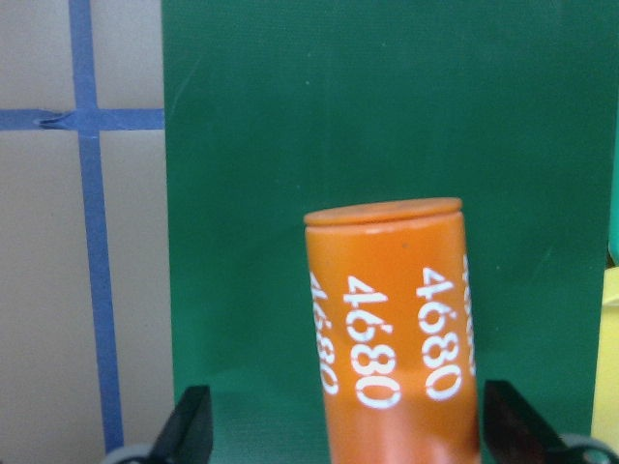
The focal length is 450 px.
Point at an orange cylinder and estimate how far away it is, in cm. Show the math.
Pixel: (390, 270)
Edges: (317, 343), (472, 329)
Apparent size = √((472 − 317)² + (343 − 329)²) = 156 px
Actual size ≈ 4.5 cm
Depth = focal length × actual size / apparent size = 450 × 4.5 / 156 = 13.0 cm
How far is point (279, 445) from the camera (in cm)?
15.9
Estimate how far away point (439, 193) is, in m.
0.15
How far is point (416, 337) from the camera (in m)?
0.12
